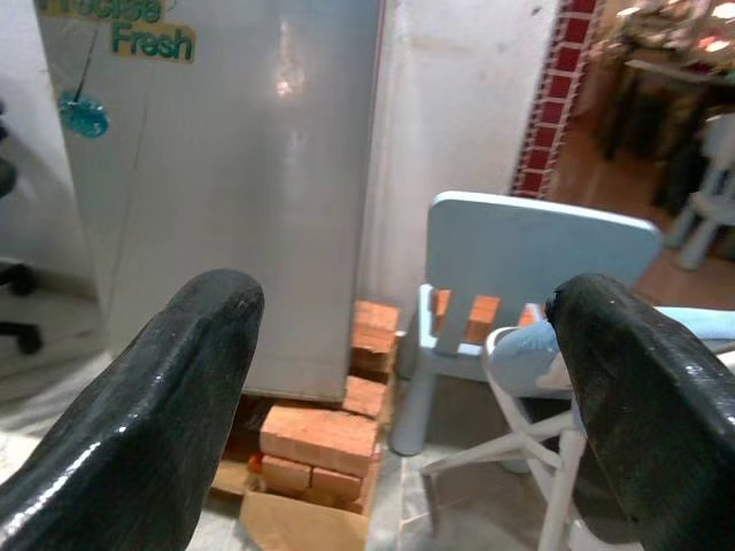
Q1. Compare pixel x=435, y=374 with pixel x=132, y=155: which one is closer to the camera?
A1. Pixel x=132, y=155

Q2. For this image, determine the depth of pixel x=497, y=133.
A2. Around 98.8 cm

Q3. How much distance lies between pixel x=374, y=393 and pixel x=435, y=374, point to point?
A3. Around 12.7 cm

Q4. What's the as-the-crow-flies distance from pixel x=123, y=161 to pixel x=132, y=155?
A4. Around 1.9 cm

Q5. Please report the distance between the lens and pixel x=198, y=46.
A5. Around 59.7 cm

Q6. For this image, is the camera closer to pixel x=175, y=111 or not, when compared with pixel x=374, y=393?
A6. Yes

